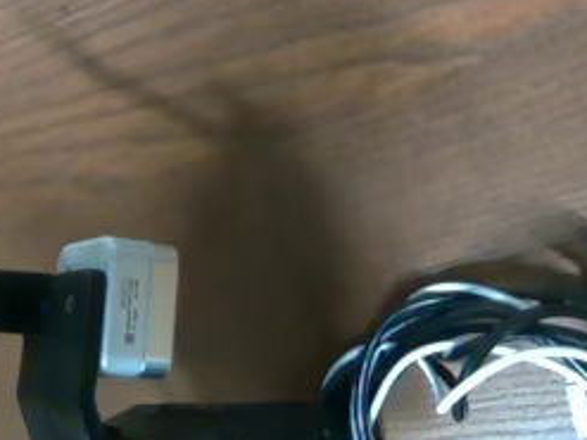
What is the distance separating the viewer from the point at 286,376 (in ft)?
1.065

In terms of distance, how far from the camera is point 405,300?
0.291m

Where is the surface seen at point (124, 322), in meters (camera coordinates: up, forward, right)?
(-0.031, 0.236, -0.051)

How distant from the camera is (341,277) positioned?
311 mm

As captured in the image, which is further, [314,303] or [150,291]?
[314,303]

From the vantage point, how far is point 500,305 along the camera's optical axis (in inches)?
10.55

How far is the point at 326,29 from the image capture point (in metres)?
0.315

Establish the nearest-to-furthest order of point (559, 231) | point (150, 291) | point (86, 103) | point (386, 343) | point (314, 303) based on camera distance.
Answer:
point (150, 291) → point (559, 231) → point (386, 343) → point (314, 303) → point (86, 103)

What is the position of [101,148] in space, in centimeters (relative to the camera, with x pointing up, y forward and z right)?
(3.3, 38.0, -9.1)

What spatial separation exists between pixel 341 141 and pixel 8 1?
0.209 meters

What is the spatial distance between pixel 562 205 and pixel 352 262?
0.085 m

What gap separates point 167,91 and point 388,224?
4.92 inches

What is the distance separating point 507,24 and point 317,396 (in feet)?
0.532

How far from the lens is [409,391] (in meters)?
0.295

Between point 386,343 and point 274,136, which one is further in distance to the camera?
point 274,136

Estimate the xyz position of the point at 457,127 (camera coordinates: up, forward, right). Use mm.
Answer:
(34, 286, 61)

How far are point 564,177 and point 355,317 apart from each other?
0.098 metres

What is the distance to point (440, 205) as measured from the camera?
0.289 m

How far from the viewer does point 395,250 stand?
0.979 feet

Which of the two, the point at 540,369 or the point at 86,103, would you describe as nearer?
the point at 540,369

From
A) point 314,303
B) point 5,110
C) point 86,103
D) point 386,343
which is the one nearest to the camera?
point 386,343

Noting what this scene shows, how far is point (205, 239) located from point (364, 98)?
9.6 cm

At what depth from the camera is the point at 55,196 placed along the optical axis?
39.6 centimetres
